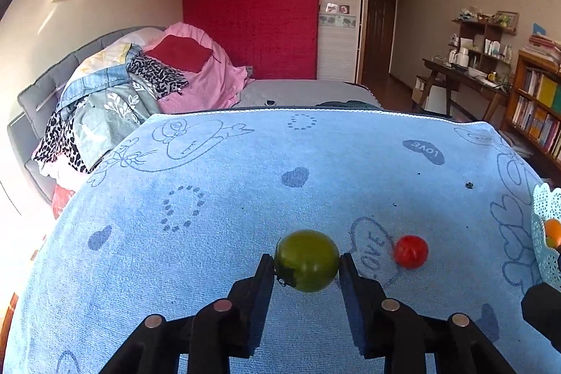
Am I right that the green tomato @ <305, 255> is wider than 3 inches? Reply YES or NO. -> NO.
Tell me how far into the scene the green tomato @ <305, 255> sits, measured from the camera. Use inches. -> 4.5 inches.
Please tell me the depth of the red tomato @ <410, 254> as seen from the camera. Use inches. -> 6.8 inches.
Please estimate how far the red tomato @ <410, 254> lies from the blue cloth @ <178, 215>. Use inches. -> 8.5 inches.
